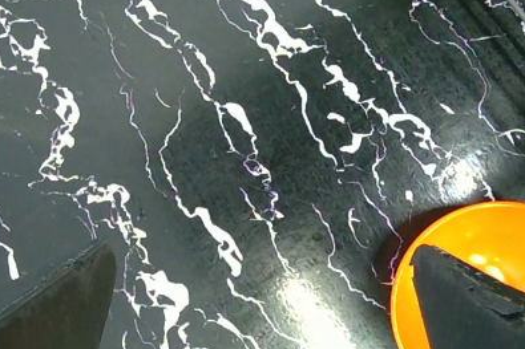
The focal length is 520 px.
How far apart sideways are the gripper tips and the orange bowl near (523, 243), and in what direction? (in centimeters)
Approximately 14.4 centimeters to the right.
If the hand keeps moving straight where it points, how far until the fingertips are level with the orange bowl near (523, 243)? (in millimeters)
Approx. 84 millimeters.
